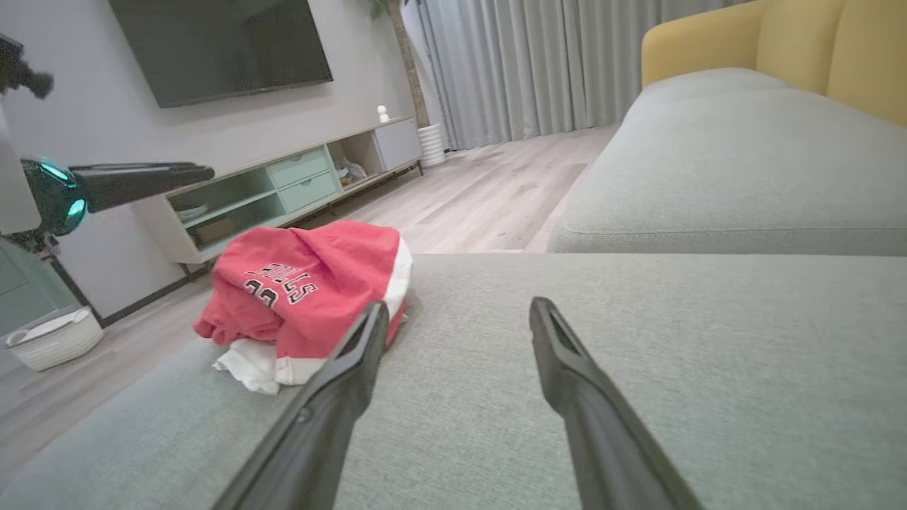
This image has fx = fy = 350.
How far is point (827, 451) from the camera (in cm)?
13.9
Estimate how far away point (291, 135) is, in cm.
243.1
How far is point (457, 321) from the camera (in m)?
0.295
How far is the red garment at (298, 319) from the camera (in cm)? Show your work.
Actual size ≈ 13.0 cm
Edge pixels: (288, 383), (313, 230)
Apparent size = √((313 - 288)² + (383 - 230)²) = 155 px
Distance from the camera = focal length · actual size / apparent size = 350 · 13.0 / 155 = 29.4 cm
